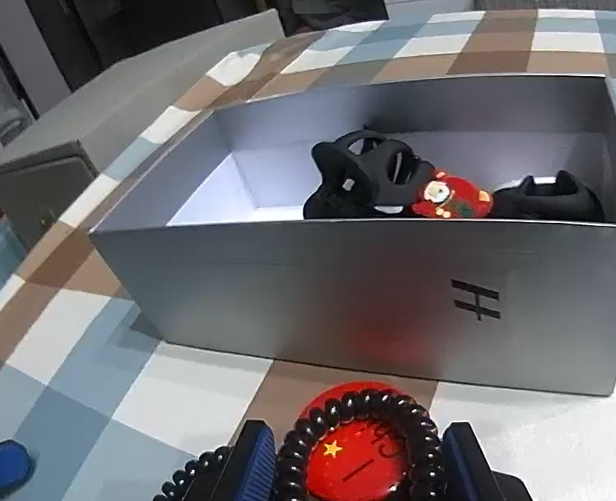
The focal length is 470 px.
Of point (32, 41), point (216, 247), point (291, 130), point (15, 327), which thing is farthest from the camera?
point (32, 41)

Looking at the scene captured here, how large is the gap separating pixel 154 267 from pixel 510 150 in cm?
14.5

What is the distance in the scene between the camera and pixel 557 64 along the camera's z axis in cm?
31.0

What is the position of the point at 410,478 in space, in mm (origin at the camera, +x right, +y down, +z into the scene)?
(26, 58, 109)

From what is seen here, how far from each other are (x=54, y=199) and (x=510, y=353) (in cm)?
56.2

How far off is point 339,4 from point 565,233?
195.9 centimetres

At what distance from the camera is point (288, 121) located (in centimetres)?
21.6

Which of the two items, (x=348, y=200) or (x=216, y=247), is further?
(x=348, y=200)

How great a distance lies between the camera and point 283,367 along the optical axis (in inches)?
6.74

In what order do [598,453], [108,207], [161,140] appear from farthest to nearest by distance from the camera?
[161,140] > [108,207] > [598,453]

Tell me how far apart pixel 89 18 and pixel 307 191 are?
2535mm

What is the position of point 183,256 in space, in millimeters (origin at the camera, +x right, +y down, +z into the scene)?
(-41, 1, 152)

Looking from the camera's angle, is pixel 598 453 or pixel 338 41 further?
pixel 338 41

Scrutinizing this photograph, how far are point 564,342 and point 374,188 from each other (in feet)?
0.27

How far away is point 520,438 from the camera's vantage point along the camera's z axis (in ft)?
0.39

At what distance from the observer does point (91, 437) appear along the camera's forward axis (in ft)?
0.58

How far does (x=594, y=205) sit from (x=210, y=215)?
0.17 m

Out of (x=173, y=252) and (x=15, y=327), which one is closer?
(x=173, y=252)

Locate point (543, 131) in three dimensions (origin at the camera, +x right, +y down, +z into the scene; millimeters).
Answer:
(90, -49, 166)

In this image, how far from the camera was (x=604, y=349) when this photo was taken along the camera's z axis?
0.343 feet

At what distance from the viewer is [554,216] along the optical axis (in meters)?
0.12

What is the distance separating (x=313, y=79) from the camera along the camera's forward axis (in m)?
0.43

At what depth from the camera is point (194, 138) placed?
217mm
